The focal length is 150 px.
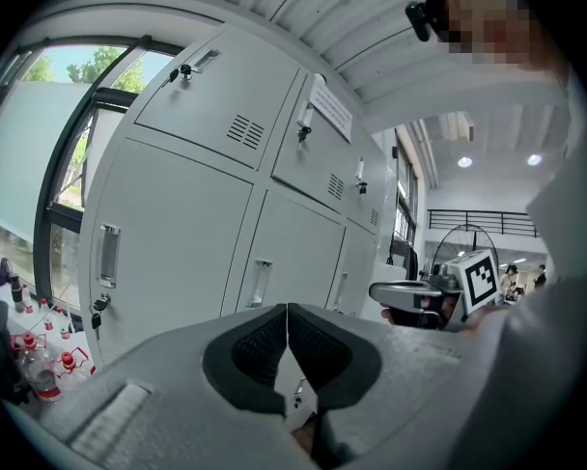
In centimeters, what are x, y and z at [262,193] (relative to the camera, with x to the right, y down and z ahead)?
(-6.6, -8.7, 29.4)

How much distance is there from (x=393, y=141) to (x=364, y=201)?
2.595 metres

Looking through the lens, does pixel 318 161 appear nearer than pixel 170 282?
No

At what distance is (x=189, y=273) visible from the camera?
0.223 m

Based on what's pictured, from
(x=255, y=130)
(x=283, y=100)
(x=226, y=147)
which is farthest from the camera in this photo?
(x=283, y=100)

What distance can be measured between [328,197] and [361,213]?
201 mm

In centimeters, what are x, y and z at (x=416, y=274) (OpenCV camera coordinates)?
(196.9, 63.9, 190.1)

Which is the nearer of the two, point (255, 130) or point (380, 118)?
point (255, 130)

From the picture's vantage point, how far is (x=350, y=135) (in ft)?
1.524

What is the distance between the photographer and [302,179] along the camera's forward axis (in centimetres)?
34.6

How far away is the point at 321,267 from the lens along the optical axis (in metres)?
0.416

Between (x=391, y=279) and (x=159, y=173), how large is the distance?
103.9cm

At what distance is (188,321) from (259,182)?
31.5cm

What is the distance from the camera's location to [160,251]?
0.193 metres

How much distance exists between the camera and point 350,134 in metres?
0.466

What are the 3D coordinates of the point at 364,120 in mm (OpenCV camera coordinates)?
(751, -1204, 1205)

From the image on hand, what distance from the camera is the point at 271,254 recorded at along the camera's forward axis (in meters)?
0.318

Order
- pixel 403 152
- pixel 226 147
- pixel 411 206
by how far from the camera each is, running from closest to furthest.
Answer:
pixel 226 147, pixel 403 152, pixel 411 206

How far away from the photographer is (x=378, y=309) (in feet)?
2.144

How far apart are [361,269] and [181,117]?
711mm

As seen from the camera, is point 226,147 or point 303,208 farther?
point 303,208

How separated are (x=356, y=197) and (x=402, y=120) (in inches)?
55.00

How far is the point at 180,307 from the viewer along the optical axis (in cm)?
21.3
